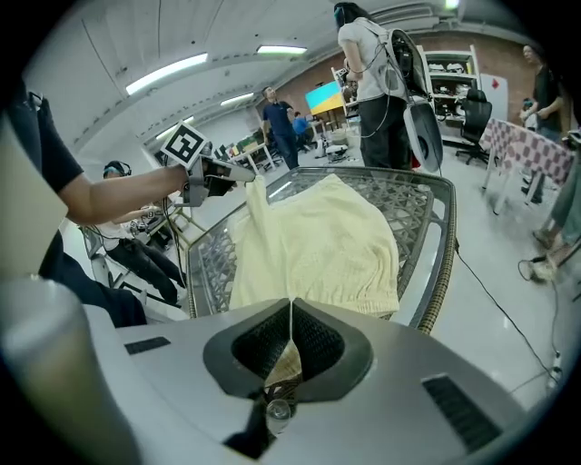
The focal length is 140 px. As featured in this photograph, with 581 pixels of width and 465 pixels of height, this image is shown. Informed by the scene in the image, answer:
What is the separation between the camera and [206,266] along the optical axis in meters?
0.35

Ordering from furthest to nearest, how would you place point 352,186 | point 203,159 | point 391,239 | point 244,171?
1. point 352,186
2. point 244,171
3. point 203,159
4. point 391,239

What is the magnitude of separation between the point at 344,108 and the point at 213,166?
414.1 centimetres

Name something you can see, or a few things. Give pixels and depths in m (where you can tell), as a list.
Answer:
- desk (439, 262)
- pants (313, 240): 0.235 m

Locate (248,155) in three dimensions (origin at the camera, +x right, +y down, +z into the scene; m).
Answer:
(-0.998, -1.787, 2.918)

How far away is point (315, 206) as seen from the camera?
30.7 cm

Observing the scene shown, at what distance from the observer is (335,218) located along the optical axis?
0.25 m

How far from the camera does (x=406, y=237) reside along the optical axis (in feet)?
0.65

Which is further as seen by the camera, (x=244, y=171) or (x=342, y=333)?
(x=244, y=171)

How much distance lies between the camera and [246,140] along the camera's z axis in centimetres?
280.9

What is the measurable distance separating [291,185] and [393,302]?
0.50 metres

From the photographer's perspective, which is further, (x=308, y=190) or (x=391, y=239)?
(x=308, y=190)

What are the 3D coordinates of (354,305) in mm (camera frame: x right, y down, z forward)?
(72, 83, 137)

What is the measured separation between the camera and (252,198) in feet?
0.94

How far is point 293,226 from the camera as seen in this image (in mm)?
283

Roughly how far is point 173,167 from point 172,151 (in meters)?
0.05

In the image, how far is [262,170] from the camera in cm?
377.1

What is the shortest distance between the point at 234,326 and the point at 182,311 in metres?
1.69
